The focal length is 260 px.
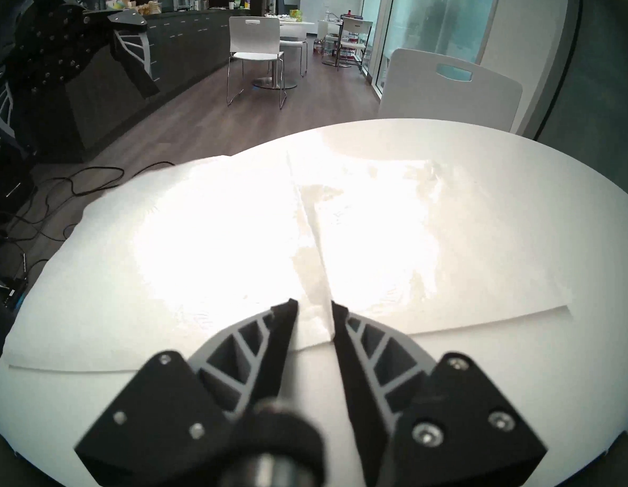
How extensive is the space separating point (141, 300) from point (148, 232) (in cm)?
5.0

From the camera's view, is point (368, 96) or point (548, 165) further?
point (368, 96)

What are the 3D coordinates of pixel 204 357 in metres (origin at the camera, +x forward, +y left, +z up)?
(0.077, 0.035, -0.036)

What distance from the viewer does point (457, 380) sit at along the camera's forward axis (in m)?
0.064

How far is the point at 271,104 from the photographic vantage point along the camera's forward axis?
2610 mm

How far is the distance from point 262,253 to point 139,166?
1.913 m

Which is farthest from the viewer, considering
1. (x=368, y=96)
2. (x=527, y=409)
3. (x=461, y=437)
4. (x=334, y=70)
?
(x=334, y=70)

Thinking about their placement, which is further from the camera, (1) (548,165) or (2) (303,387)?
(1) (548,165)

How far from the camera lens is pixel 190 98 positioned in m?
2.603

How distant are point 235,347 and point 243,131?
7.528 ft

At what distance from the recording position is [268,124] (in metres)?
2.231

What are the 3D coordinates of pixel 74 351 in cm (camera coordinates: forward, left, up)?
(9.3, 10.7, -4.8)

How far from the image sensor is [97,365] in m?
0.092

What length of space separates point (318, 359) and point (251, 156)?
18.6 cm

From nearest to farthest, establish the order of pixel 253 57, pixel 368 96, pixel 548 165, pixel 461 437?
pixel 461 437, pixel 548 165, pixel 253 57, pixel 368 96

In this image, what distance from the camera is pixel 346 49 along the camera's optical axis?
13.942 feet

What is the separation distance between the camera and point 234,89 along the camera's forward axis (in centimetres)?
288.6

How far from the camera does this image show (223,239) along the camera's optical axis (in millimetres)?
152

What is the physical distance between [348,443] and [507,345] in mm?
93

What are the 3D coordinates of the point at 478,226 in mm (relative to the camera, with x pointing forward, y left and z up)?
(184, -123, 13)

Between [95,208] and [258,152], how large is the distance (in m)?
0.140

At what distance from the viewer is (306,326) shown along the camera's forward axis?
0.116 meters

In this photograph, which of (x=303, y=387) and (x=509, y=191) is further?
(x=509, y=191)
